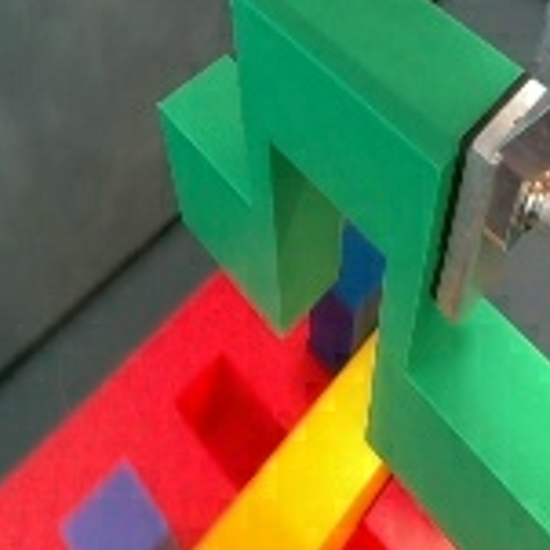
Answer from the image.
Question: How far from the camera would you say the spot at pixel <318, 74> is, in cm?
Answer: ~12.6 cm

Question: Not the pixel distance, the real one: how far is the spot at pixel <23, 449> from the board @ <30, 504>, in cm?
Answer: ~8.3 cm

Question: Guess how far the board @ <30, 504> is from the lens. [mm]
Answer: ~281 mm

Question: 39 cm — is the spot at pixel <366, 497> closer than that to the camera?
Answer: yes

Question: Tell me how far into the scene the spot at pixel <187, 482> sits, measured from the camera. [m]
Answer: ~0.281 m

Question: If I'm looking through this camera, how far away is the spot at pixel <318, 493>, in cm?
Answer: ~24.6 cm

